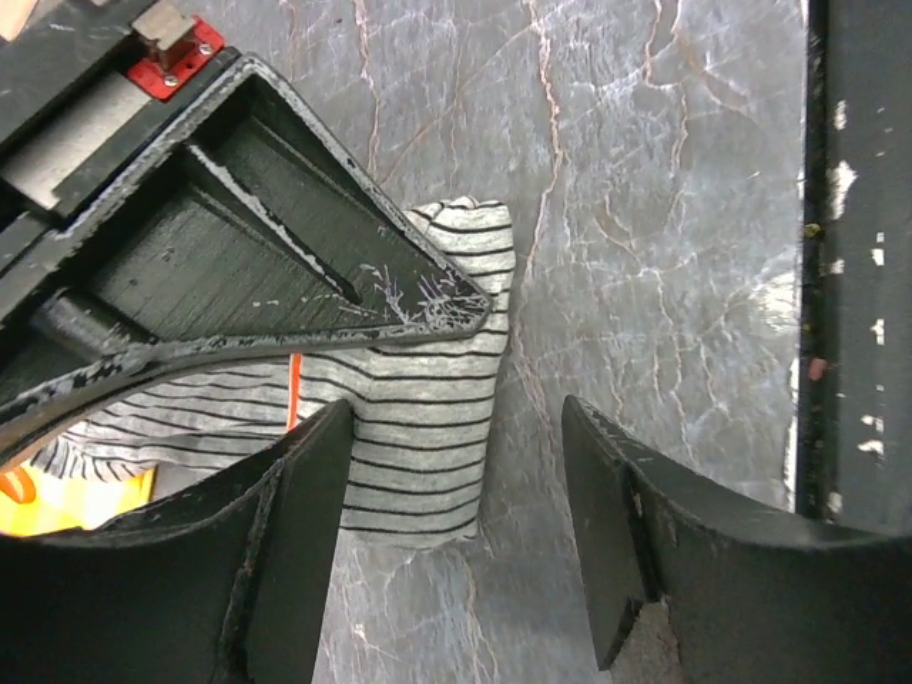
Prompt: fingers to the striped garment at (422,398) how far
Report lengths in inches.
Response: 0.4 inches

